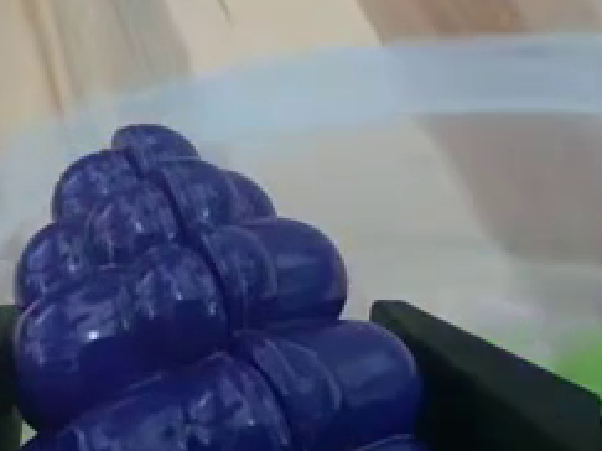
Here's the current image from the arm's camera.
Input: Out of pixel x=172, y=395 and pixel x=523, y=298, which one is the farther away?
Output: Pixel x=523, y=298
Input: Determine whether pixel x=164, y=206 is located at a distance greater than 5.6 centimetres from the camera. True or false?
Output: True
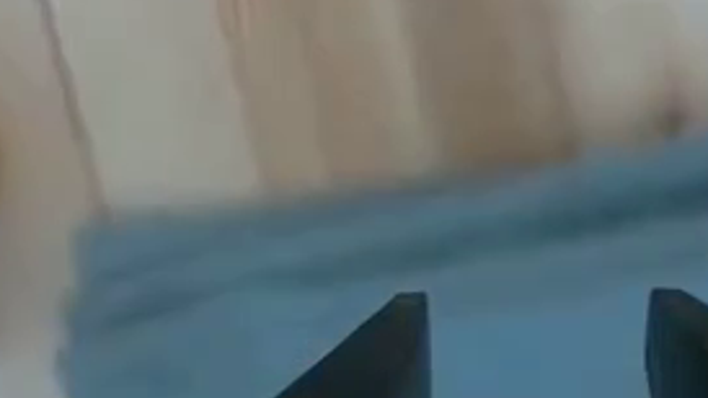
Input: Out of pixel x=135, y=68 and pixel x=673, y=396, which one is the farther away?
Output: Pixel x=135, y=68
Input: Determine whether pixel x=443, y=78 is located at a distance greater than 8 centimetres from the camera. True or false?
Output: True
